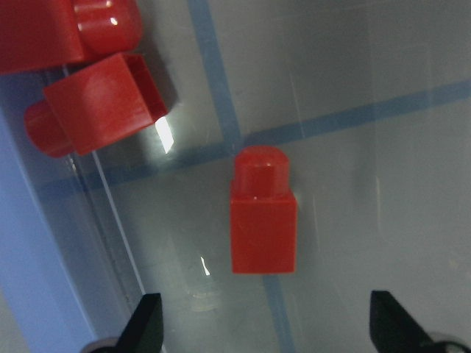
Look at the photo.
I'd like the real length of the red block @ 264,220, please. 62 millimeters
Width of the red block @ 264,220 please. 31 millimeters
